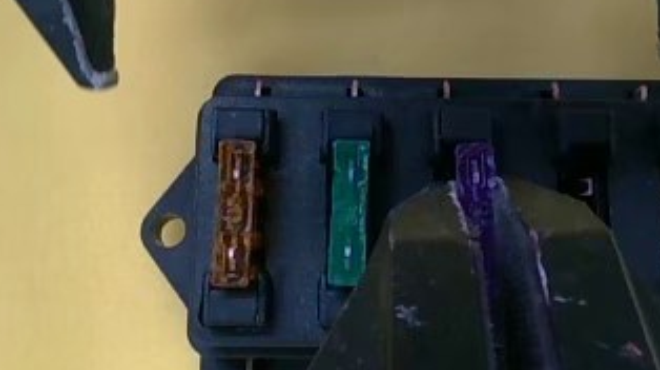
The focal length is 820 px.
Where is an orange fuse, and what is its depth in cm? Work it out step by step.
Location: (238, 213)
Edges: (234, 289), (237, 140)
Apparent span = √((237 − 234)² + (289 − 140)²) = 149 px
Actual span ≈ 2.0 cm
Distance from the camera = focal length × actual span ÷ apparent span = 820 × 2.0 ÷ 149 = 11.0 cm
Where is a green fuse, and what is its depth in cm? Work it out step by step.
Location: (345, 213)
Edges: (345, 287), (352, 140)
Apparent span = √((352 − 345)² + (287 − 140)²) = 147 px
Actual span ≈ 2.0 cm
Distance from the camera = focal length × actual span ÷ apparent span = 820 × 2.0 ÷ 147 = 11.2 cm
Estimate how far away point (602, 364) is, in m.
0.064
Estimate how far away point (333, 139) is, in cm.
11.6
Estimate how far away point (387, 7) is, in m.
0.140
